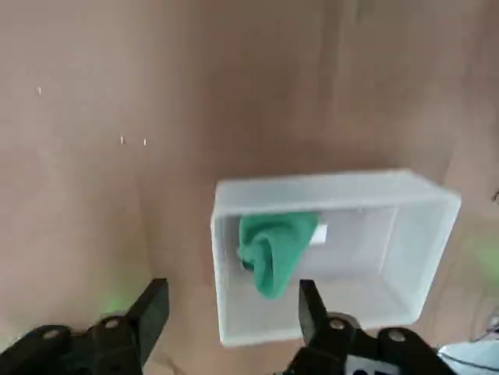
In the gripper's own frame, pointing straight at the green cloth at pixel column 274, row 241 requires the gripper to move down.
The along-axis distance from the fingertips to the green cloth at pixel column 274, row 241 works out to 274 mm.
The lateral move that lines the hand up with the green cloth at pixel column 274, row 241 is 38 mm right.
